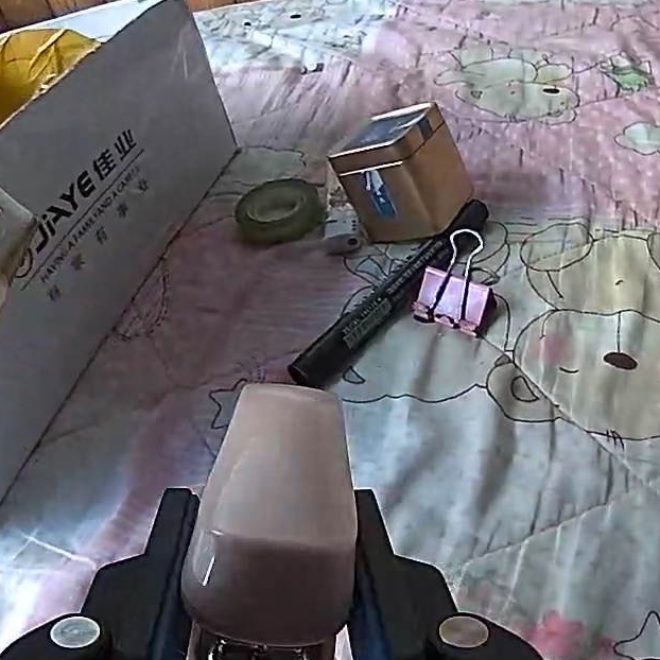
Question: Exchanging the pink binder clip with the pink stapler, does the pink stapler travel toward the image's left or right side?
Answer: right

Question: Would the pink binder clip be in the half of this photo touching the neighbouring image if the neighbour went on the left?
Answer: no

Question: If a sensor reports each object's distance from the lens in meters, which reading would be lower, the tape roll or the pink stapler?
Answer: the pink stapler

Question: Using a camera frame where z increases straight out from the lens, is the z value of the pink stapler smaller than that of the tape roll?
Answer: yes

